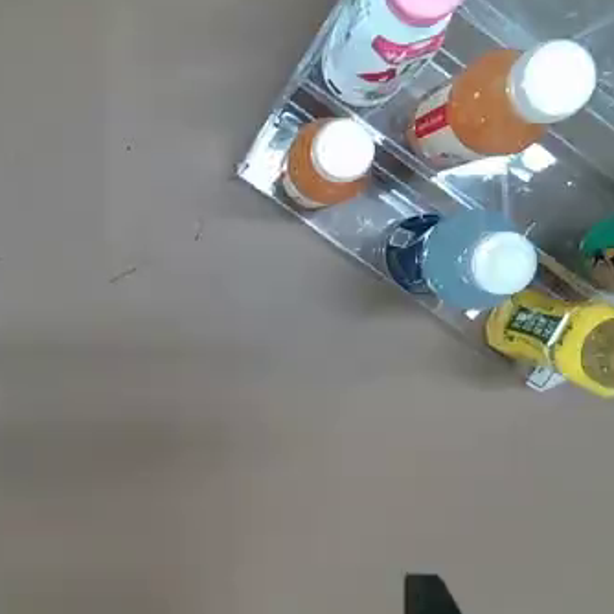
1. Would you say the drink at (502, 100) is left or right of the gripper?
Right
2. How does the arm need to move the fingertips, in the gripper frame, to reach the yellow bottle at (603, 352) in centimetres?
25.5 cm to the right; 0.3 cm up; 33.2 cm forward
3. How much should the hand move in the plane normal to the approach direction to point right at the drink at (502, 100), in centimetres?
14.9 cm to the right; 15.3 cm up
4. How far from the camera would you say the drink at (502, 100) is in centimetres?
38.4 cm
